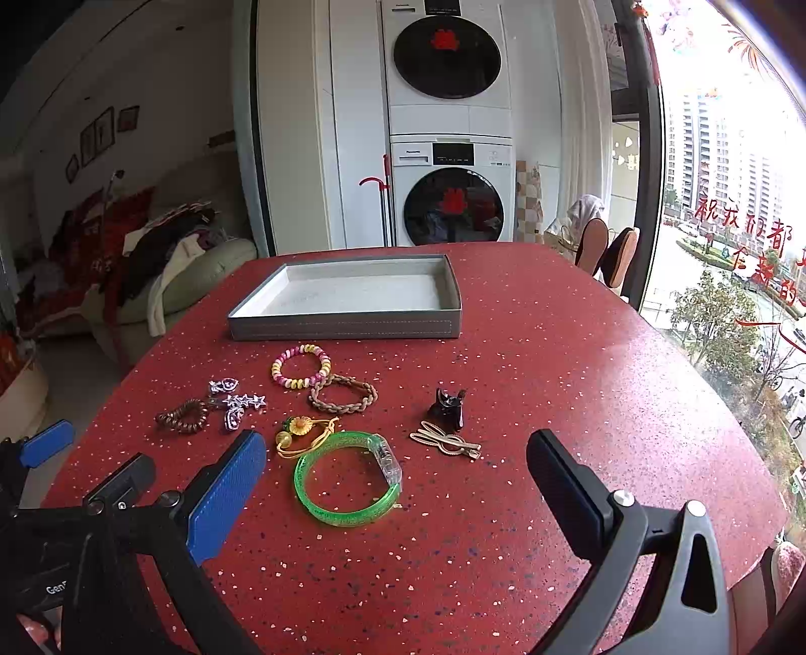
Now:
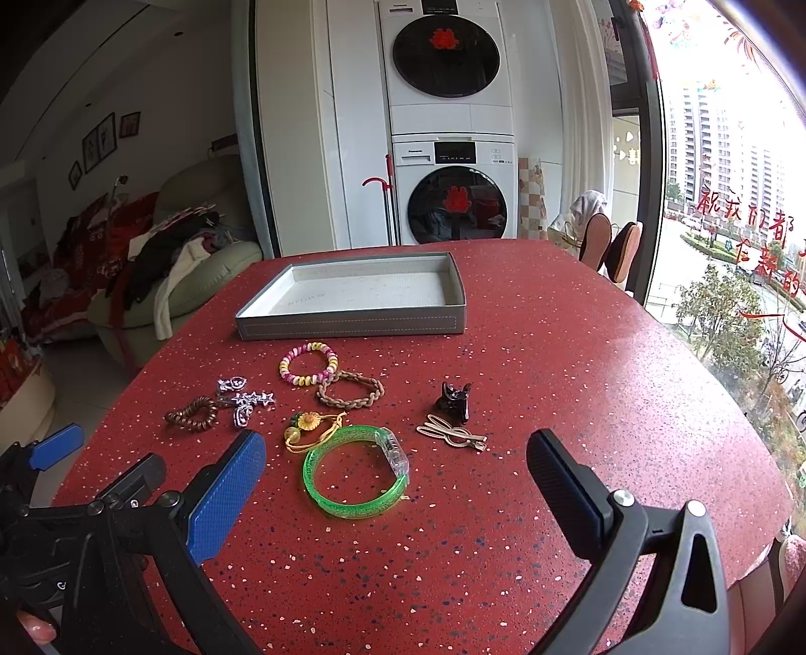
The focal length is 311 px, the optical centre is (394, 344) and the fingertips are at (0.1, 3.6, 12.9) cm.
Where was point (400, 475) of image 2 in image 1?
[393, 483]
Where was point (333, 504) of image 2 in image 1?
[324, 511]
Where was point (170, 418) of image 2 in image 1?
[160, 419]
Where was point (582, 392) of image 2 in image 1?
[577, 400]
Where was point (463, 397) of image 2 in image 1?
[457, 404]
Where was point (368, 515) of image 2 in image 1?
[360, 523]
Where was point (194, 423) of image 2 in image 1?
[185, 426]
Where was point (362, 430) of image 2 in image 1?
[354, 435]
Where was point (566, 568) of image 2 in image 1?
[559, 578]
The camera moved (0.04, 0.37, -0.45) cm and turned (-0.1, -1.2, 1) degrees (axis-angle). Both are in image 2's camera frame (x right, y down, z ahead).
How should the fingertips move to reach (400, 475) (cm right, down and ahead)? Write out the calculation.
Same point in image 1: (393, 483)
Lens distortion: small
Corrected for the turn = (393, 483) rotated by (0.1, 1.2, -1) degrees = (402, 482)
Parallax in y = 482 − 475 = 7 px, too small to triangulate
Estimated depth ≈ 18.7 cm
Right of the camera ≈ 0.4 cm
Down from the camera ≈ 8.4 cm
From the fingertips = (right, down, depth) − fingertips = (0.4, 8.4, 18.7) − (0.1, 3.6, 12.9) = (0.3, 4.8, 5.8) cm
Between the fingers? no
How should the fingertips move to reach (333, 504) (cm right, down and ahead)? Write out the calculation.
Same point in image 1: (324, 511)
Lens distortion: too large to triangulate
Estimated depth ≈ 17.3 cm
Right of the camera ≈ -3.8 cm
Down from the camera ≈ 10.0 cm
From the fingertips = (right, down, depth) − fingertips = (-3.8, 10.0, 17.3) − (0.1, 3.6, 12.9) = (-3.9, 6.4, 4.4) cm
Between the fingers? no
